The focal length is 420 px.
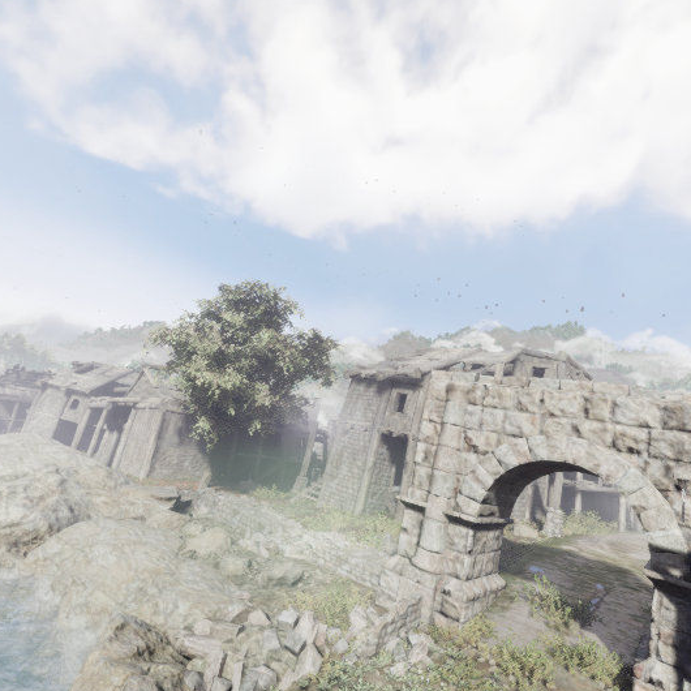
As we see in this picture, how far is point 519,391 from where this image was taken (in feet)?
35.0

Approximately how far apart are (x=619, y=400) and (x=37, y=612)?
51.9 ft

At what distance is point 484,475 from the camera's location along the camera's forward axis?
10.4 m

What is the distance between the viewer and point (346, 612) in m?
10.2

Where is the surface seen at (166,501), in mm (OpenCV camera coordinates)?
(-7607, 6708, 17473)

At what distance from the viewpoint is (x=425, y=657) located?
832 cm

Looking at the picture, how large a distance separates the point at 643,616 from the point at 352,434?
14170 millimetres

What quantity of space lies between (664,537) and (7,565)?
1725 centimetres

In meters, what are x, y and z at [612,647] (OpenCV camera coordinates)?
(6.07, 6.92, 9.19)

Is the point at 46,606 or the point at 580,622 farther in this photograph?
the point at 46,606

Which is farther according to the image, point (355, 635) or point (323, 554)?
point (323, 554)

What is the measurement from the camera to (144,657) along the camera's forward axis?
25.5ft

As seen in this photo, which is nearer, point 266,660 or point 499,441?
point 266,660

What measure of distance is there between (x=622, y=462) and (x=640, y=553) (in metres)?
12.4

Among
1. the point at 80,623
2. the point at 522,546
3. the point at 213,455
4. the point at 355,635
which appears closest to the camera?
the point at 355,635

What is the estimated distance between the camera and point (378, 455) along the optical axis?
21.4 metres

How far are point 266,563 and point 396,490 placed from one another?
10933 mm

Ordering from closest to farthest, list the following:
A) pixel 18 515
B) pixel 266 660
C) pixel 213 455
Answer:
pixel 266 660
pixel 18 515
pixel 213 455

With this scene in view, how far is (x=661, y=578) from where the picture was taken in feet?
25.3

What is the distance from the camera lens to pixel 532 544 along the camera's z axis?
56.1 feet

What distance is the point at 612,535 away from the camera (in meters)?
20.5

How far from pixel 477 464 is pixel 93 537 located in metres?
12.3

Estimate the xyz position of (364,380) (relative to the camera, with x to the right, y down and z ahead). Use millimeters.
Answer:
(1080, 2087, 23585)
